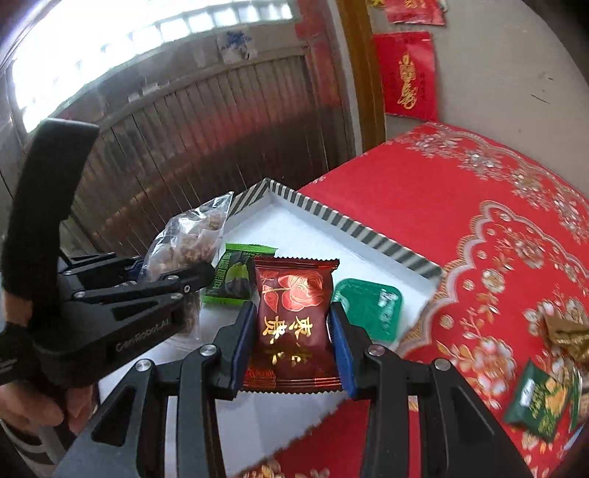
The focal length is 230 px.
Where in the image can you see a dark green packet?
(541, 401)

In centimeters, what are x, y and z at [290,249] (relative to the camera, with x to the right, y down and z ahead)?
(-0.2, 0.1, 23.1)

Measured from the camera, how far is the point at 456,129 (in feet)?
1.264

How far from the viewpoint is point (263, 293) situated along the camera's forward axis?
0.114 m

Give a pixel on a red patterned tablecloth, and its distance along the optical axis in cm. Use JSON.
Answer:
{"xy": [460, 221], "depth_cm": 20.4}

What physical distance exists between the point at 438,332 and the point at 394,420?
0.129 metres

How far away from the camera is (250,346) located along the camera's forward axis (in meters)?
0.091

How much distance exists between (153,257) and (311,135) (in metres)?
0.511

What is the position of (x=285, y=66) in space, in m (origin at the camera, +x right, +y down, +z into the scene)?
(-0.015, -0.409, 0.388)

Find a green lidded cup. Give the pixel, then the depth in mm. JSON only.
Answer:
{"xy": [372, 305], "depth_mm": 151}

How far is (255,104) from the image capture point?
1.334 feet

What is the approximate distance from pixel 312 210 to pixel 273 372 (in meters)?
0.168

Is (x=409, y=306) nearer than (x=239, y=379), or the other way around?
(x=239, y=379)

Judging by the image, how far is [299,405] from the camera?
0.128m

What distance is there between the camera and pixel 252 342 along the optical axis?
9.5cm

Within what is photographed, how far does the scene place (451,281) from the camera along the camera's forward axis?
0.534ft

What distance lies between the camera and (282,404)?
5.12 inches

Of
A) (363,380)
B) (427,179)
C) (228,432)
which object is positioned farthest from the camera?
(427,179)

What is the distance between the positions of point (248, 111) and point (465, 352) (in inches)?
20.27

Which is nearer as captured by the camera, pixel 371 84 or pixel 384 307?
pixel 384 307

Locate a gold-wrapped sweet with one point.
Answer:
(567,331)
